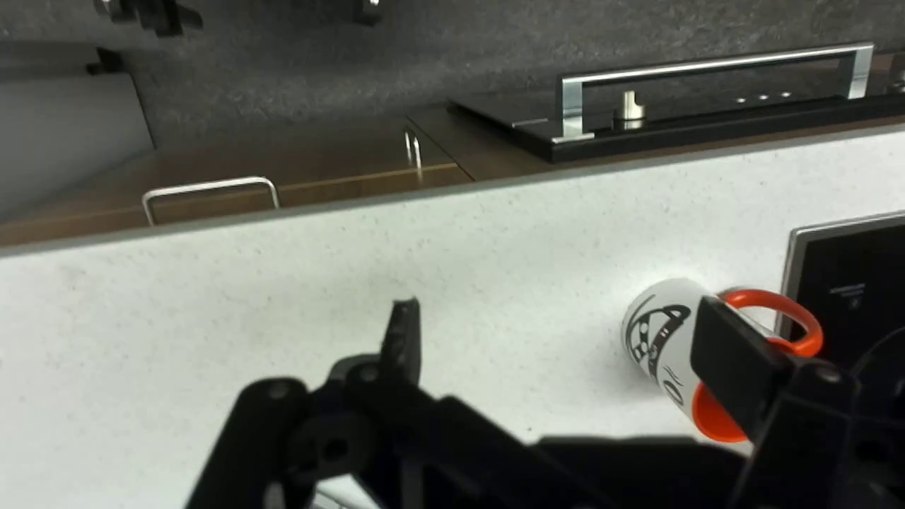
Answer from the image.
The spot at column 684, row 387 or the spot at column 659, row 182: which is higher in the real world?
The spot at column 684, row 387.
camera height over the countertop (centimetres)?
Around 35.3 cm.
